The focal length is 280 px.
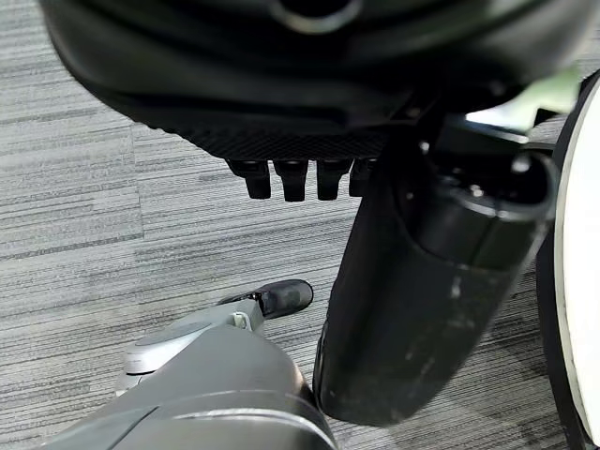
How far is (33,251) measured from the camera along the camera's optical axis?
0.562 meters

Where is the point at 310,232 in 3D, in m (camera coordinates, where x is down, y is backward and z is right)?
(-0.009, -0.609, -0.008)

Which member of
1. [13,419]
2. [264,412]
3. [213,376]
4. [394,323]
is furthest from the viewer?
[13,419]

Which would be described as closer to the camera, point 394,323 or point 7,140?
point 394,323

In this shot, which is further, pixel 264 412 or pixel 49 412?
pixel 49 412

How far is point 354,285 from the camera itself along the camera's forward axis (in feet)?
0.199

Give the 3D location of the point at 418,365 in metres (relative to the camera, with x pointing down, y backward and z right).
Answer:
(0.027, -0.061, 0.022)

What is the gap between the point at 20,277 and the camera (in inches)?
21.79

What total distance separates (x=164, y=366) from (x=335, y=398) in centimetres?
10.7

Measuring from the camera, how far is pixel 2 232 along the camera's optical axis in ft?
1.839

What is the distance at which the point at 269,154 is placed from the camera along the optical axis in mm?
88

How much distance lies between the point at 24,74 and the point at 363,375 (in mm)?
929

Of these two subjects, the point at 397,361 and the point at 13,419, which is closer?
the point at 397,361

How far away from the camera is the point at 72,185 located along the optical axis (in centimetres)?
58.6

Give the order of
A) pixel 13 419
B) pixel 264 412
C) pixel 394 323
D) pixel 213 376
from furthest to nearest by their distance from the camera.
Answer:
pixel 13 419 > pixel 213 376 > pixel 264 412 > pixel 394 323

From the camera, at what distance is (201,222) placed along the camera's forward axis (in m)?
0.594

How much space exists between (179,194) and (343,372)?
617 mm

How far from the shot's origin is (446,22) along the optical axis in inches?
1.58

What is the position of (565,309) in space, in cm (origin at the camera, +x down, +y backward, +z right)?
(6.3, -25.0, 22.0)

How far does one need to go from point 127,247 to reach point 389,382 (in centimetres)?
64.4

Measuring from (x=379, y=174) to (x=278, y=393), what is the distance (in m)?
0.087

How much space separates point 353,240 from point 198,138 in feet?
0.158

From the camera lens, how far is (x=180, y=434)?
78mm
